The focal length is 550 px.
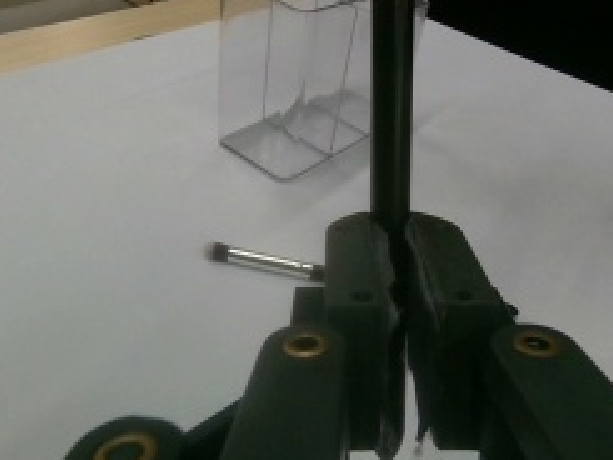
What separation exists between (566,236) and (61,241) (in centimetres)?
27.3

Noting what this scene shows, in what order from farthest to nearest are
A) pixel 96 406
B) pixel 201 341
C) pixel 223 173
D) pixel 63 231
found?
pixel 223 173, pixel 63 231, pixel 201 341, pixel 96 406

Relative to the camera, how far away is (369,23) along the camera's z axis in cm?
29.0

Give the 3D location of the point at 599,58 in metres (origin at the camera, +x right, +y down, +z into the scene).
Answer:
(0.448, -0.262, 0.799)

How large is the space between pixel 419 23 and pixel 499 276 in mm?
169

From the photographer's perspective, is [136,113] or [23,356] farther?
[136,113]

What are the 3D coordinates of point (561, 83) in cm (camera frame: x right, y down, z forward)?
(23.5, -13.5, 48.3)

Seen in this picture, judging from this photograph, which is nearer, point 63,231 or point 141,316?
point 141,316

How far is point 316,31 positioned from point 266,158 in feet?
0.27

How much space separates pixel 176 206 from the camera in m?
0.29

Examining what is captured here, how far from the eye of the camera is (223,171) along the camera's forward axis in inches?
12.46

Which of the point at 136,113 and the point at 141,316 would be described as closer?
the point at 141,316

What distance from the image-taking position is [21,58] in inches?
16.81

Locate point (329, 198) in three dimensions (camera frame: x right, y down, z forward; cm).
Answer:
(1.3, -1.8, 31.0)

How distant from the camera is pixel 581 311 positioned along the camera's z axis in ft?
0.88

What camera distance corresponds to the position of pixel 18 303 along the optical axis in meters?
0.23

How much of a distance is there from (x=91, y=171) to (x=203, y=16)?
294 millimetres

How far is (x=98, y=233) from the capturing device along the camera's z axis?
0.27 m

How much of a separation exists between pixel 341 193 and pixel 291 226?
0.142 feet

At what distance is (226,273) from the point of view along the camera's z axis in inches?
10.11

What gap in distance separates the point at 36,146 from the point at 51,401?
0.17 metres

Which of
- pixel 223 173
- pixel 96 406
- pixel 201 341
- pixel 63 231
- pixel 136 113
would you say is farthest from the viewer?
pixel 136 113

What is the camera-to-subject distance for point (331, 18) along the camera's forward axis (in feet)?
0.87
